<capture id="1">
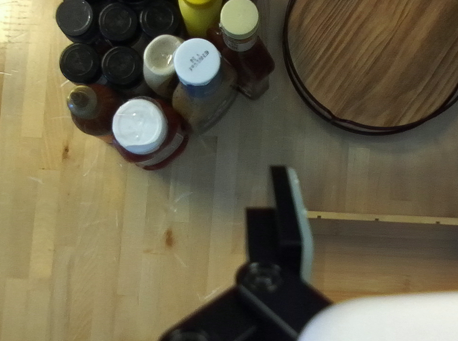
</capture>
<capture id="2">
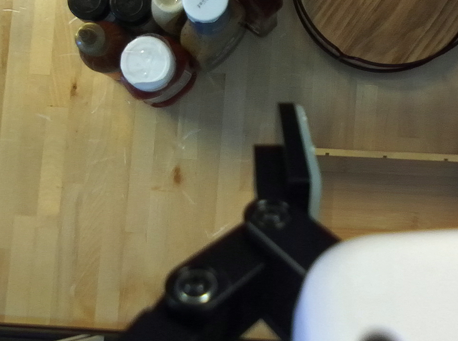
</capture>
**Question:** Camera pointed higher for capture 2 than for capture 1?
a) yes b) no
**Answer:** b

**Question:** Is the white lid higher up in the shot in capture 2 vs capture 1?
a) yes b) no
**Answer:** a

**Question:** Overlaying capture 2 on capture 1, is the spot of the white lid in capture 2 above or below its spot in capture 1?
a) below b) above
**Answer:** b

